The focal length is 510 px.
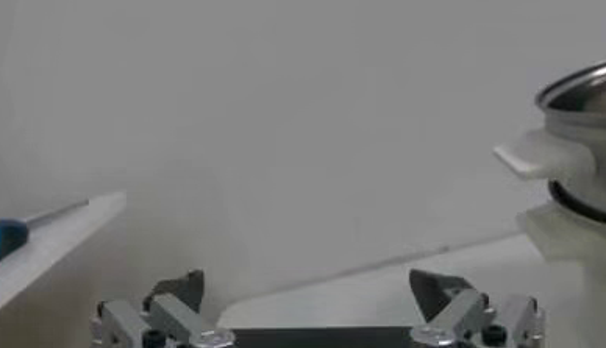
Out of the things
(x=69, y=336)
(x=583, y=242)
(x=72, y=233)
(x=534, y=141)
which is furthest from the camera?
(x=69, y=336)

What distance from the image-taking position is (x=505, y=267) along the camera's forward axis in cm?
62.3

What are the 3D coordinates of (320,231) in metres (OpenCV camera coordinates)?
(0.024, 0.080, 0.719)

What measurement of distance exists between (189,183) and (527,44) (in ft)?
1.56

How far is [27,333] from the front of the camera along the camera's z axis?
77.8 centimetres

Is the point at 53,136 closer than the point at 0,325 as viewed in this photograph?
Yes

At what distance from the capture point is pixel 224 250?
2.409 ft

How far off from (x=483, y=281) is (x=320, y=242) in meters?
0.22

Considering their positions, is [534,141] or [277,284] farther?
[277,284]

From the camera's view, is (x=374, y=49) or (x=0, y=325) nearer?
(x=374, y=49)

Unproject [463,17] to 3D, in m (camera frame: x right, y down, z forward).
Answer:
(0.199, -0.195, 0.643)

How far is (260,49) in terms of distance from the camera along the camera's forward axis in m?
0.67

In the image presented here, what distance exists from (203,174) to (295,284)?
0.673ft

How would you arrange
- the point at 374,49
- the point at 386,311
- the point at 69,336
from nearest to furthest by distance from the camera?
1. the point at 386,311
2. the point at 374,49
3. the point at 69,336

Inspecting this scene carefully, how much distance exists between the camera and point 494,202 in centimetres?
69.4

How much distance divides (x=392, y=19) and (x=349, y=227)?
0.28m

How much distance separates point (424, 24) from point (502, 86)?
0.13 metres

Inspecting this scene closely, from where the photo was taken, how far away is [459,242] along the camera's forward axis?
709mm

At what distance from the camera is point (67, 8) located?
0.67m

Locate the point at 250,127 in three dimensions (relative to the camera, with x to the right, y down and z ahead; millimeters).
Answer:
(-72, -63, 691)

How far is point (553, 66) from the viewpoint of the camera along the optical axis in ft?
2.13

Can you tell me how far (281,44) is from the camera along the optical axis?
2.181 feet

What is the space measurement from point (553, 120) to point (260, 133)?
1.333 ft
